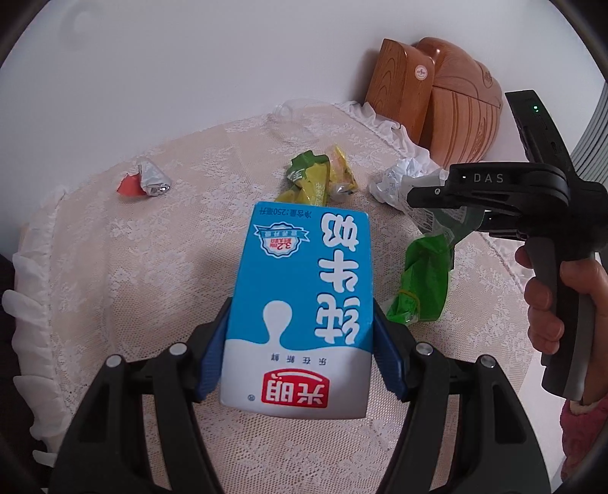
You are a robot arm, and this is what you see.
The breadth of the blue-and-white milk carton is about 0.061 m.
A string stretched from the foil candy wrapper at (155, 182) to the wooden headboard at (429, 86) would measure 0.582 m.
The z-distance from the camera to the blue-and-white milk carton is 0.088 m.
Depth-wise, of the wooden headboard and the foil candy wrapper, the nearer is the foil candy wrapper.
